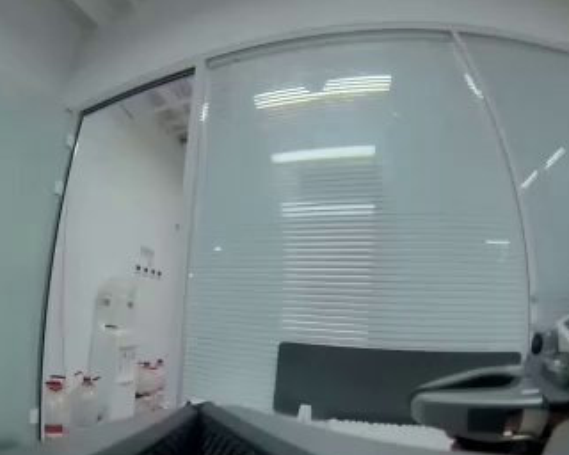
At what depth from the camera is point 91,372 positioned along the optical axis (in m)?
1.487

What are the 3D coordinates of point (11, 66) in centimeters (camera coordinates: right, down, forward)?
(-153.5, -113.9, 101.1)

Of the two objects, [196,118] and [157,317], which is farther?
[157,317]

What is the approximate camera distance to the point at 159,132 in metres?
2.927

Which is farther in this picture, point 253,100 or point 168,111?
point 168,111

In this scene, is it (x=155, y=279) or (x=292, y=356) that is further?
(x=155, y=279)

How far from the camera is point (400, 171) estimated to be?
1.000 meters

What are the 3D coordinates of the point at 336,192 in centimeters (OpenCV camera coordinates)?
(18.6, -12.3, 100.5)

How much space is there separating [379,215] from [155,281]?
7.880 feet

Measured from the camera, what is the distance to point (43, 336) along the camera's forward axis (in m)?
0.988

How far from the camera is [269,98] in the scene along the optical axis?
118.2 centimetres

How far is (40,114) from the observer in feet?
3.778

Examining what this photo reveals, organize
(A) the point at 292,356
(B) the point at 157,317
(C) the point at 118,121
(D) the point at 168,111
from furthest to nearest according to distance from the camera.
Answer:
1. (D) the point at 168,111
2. (B) the point at 157,317
3. (C) the point at 118,121
4. (A) the point at 292,356

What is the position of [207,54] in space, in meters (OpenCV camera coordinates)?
(-0.346, -0.944, 1.318)

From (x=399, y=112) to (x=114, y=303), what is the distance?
7.085ft

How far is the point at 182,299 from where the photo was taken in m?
0.930

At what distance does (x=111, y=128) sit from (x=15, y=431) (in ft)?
8.266

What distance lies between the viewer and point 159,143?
291.9 cm

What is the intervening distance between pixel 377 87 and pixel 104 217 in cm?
209.0

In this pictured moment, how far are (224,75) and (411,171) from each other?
3.105 feet

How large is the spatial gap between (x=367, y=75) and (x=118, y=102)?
1.414 m

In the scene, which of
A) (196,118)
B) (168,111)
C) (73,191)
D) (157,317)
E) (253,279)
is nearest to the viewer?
(253,279)

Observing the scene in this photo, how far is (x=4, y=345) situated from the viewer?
30.18 inches
